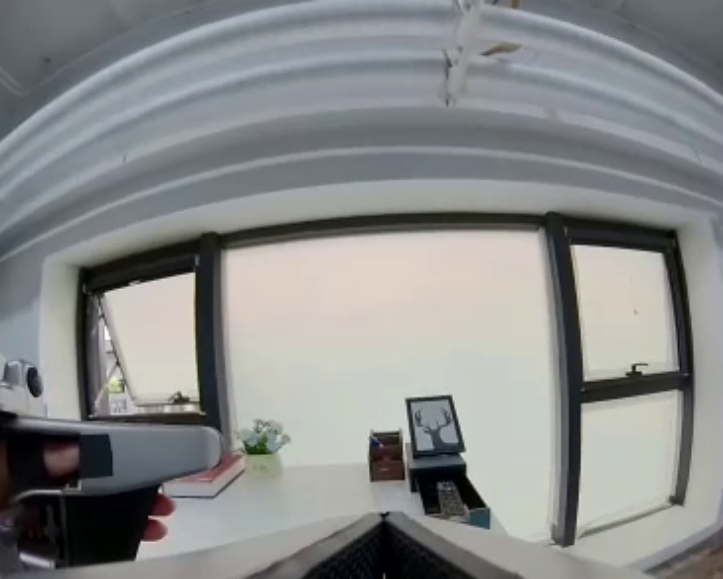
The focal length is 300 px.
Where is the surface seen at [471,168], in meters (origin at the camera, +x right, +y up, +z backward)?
(0.418, 0.490, -1.147)

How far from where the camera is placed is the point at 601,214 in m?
1.300

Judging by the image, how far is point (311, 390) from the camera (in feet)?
4.248

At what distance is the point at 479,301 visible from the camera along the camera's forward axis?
53.33 inches

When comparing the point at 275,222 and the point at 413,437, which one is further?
the point at 275,222

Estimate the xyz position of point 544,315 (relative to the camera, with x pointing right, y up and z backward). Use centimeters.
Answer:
(89.3, -9.1, -131.9)

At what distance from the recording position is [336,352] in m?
1.332

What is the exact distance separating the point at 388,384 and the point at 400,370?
0.083m

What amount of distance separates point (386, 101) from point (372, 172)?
261mm

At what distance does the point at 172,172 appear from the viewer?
4.061 ft

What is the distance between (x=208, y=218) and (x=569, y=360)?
174.0 centimetres

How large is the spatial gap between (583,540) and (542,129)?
6.572 ft

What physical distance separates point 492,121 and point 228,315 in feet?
4.725

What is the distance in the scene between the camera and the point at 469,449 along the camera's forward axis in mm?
1177

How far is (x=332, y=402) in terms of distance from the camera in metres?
1.275

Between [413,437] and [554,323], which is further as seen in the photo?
[554,323]

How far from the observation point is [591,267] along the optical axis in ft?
4.338

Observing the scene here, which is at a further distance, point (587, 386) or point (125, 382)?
point (125, 382)

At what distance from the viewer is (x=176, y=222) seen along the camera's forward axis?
125.7cm

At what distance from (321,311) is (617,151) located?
5.306 ft

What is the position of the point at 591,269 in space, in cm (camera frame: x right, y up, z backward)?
(117.0, 16.2, -132.0)
